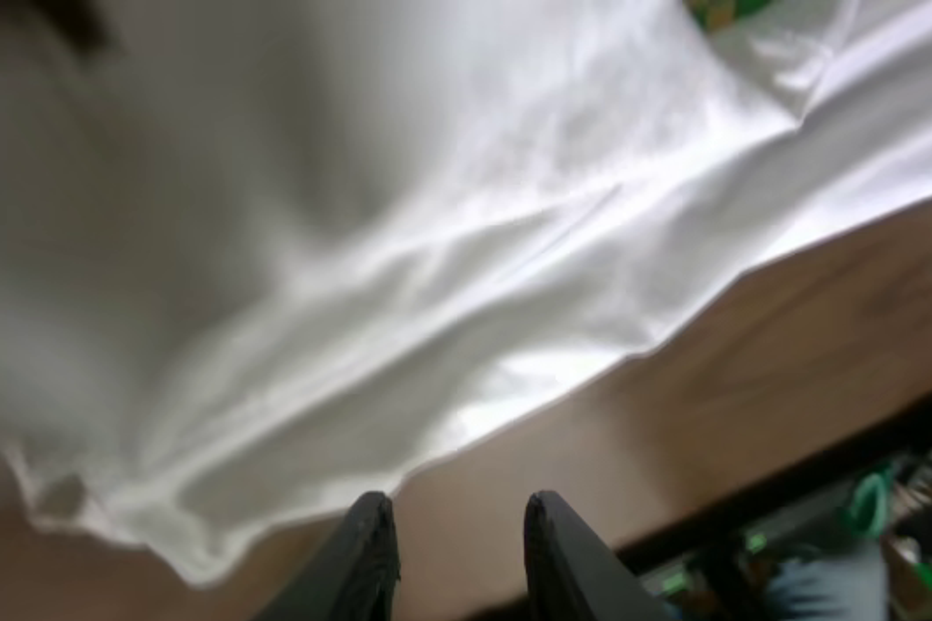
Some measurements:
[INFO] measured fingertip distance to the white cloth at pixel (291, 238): 0.082 metres
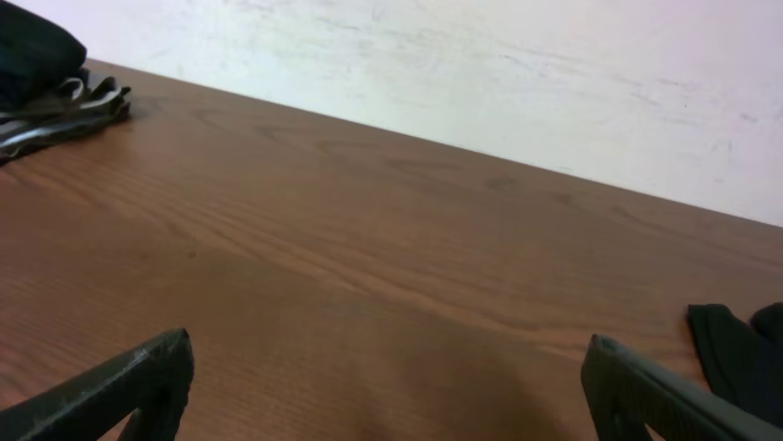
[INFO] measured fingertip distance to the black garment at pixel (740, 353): 0.384 metres
